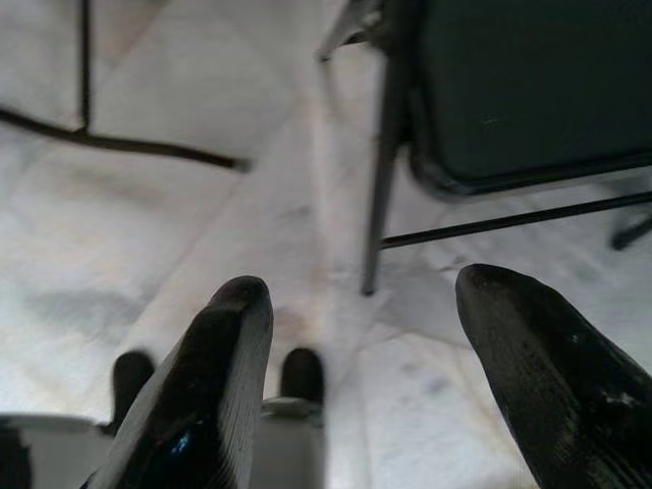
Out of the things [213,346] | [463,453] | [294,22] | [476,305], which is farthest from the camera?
[294,22]

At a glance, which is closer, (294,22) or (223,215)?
(223,215)

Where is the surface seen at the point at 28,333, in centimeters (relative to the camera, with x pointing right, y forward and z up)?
(-46.3, 63.8, -14.2)

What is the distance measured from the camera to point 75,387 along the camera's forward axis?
619 mm

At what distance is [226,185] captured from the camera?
678mm

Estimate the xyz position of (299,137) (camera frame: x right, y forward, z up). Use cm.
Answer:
(-4.6, 69.1, 17.6)

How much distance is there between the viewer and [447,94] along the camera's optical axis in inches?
10.84

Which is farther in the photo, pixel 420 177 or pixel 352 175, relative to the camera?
pixel 352 175

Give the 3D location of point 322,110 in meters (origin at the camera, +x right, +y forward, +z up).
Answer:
(-0.006, 0.699, 0.223)

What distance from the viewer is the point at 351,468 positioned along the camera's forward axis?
23.71 inches

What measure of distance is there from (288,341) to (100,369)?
28.8cm

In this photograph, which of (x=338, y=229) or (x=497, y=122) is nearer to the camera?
(x=497, y=122)

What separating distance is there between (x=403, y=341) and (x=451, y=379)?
0.090 meters

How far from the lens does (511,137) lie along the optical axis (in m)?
0.273

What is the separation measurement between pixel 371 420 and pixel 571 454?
59.9 centimetres

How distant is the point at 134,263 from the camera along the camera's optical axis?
25.75 inches

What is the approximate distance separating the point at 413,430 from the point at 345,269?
0.258m

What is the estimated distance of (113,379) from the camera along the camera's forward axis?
61.1cm

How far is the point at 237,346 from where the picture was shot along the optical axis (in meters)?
0.068

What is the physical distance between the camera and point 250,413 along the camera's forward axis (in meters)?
0.074

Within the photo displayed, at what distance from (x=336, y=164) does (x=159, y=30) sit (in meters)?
0.493

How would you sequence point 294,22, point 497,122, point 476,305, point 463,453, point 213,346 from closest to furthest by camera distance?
point 213,346 < point 476,305 < point 497,122 < point 463,453 < point 294,22
